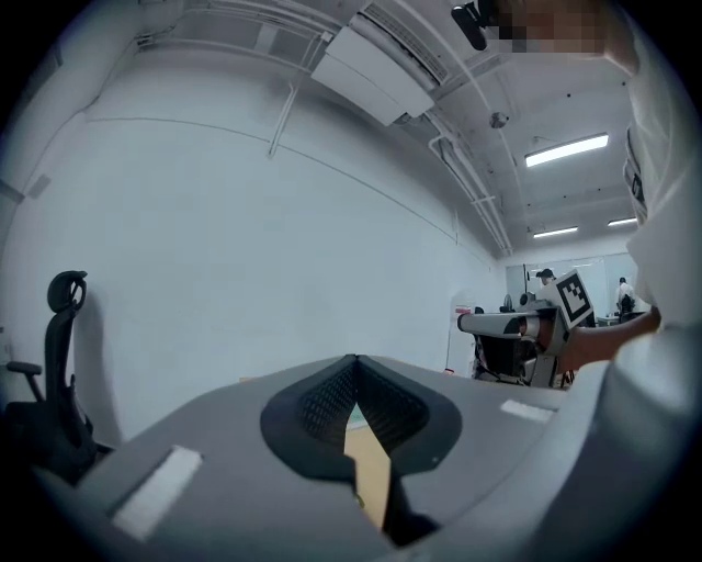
Input: Check if point column 227, row 292 is closer to camera than point column 360, row 227.
(a) Yes
(b) No
Output: a
Input: What distance is point column 464, row 159 from the camera at?
(a) 268 cm
(b) 136 cm
Output: b
Input: I'm wondering how far point column 332, row 258 is from point column 404, row 218.
(a) 55 cm
(b) 223 cm
(c) 88 cm
(d) 140 cm
Output: c
Input: how far away is point column 262, row 307 from the camera in this shot
(a) 50 cm
(b) 77 cm
Output: b
Input: Please identify which of point column 404, row 218 and point column 257, row 352 is nearest the camera.
(a) point column 257, row 352
(b) point column 404, row 218
Output: a
Input: Can you tell how far point column 332, row 258 is from the camera?
(a) 497 cm
(b) 293 cm
(c) 173 cm
(d) 102 cm
Output: d
